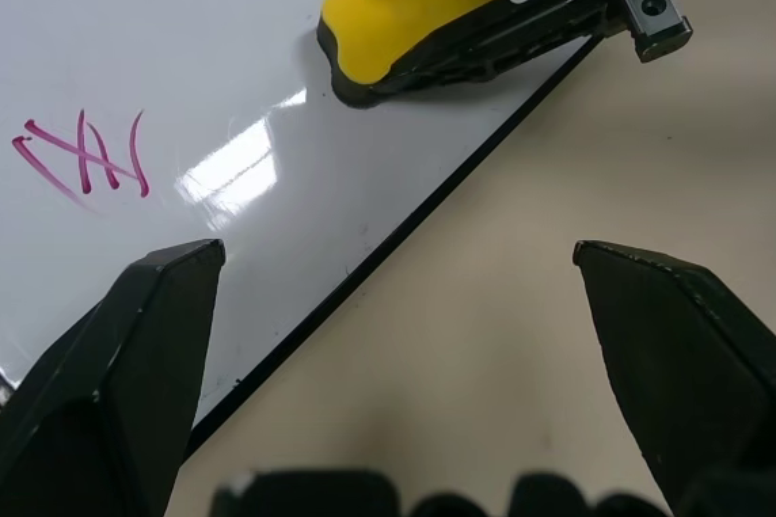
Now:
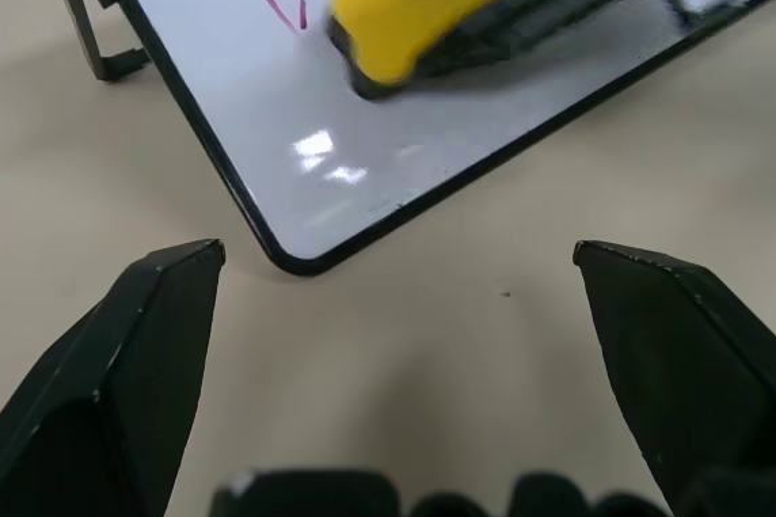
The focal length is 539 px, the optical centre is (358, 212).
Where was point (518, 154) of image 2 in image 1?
[367, 278]
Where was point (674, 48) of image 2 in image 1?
[512, 121]
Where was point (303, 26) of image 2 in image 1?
[87, 188]
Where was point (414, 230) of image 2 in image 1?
[260, 402]
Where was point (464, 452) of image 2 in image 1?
out of view
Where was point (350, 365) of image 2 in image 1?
out of view
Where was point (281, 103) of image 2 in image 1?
[72, 293]
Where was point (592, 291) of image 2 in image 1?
on the gripper
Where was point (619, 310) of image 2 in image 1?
on the gripper
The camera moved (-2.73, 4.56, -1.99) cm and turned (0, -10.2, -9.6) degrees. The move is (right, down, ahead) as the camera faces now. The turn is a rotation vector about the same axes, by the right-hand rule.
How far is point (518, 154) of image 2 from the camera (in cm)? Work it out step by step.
Same point in image 1: (367, 278)
Lens distortion: small
With the camera's turn undone = (367, 278) rotated by (0, 10.2, 9.6) degrees = (452, 288)
Parallax in y = 288 - 154 = 134 px
Pixels from centre = 288 - 212 = 76 px
Depth = (focal length * move down - pixels from centre * move ahead) / parallax = (539 * 4.56 - 76 * (-1.99)) / 134 = (2457.84 - (-151.24)) / 134 = 2609.08 / 134 = 19.5 cm
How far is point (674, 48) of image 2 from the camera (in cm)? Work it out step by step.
Same point in image 1: (512, 121)
Lens distortion: small
With the camera's turn undone = (512, 121) rotated by (0, 10.2, 9.6) degrees = (637, 152)
Parallax in y = 152 - 48 = 104 px
Pixels from centre = 152 - 212 = -60 px
Depth = (focal length * move down - pixels from centre * move ahead) / parallax = (539 * 4.56 - (-60) * (-1.99)) / 104 = (2457.84 - 119.4) / 104 = 2338.44 / 104 = 22.5 cm
